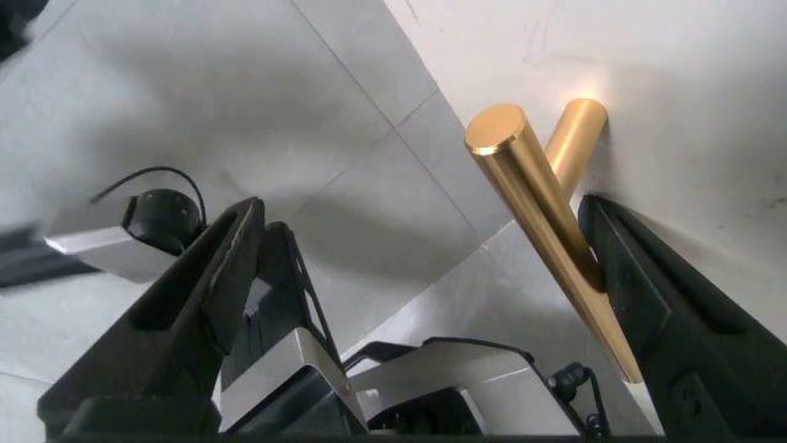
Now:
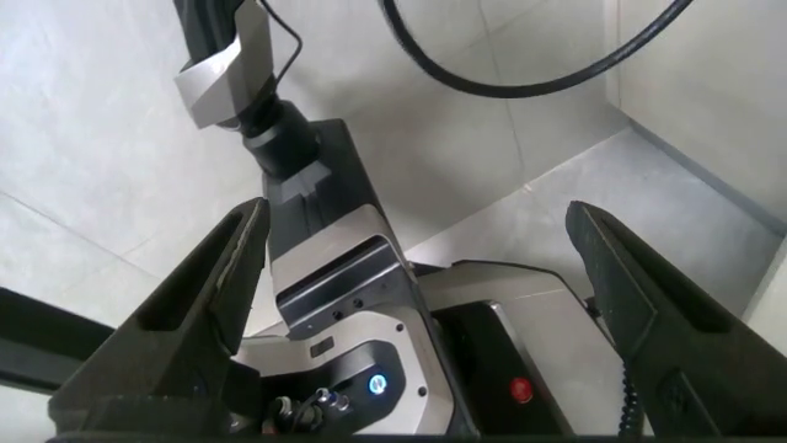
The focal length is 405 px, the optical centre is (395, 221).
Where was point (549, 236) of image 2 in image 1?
[508, 299]
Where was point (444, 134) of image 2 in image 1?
[381, 217]
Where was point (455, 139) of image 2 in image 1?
[394, 219]
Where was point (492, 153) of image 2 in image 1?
[437, 224]
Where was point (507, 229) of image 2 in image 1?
[468, 294]
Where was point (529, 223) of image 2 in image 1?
[488, 287]
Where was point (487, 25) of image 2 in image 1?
[393, 118]
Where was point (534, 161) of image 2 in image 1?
[485, 223]
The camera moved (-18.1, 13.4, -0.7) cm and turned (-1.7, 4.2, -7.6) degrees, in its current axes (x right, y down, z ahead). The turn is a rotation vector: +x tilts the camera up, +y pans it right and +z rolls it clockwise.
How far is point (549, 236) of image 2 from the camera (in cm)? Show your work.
Same point in image 1: (508, 299)
Lens distortion: small
Corrected for the turn = (508, 299) rotated by (1.7, -4.2, 7.6) degrees = (466, 297)
Parallax in x = 466 - 549 = -83 px
Pixels from centre = 466 - 395 = 71 px
Depth = (focal length * move right - pixels from centre * move ahead) / parallax = (405 * (-18.1) - 71 * (-0.7)) / (-83) = (-7330.5 - (-49.7)) / (-83) = -7280.8 / (-83) = 87.7 cm
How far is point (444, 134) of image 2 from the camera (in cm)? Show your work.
Same point in image 1: (381, 217)
Lens distortion: small
Corrected for the turn = (381, 217) rotated by (1.7, -4.2, 7.6) degrees = (353, 201)
Parallax in x = 353 - 444 = -91 px
Pixels from centre = 353 - 395 = -42 px
Depth = (focal length * move right - pixels from centre * move ahead) / parallax = (405 * (-18.1) - (-42) * (-0.7)) / (-91) = (-7330.5 - 29.4) / (-91) = -7359.9 / (-91) = 80.9 cm
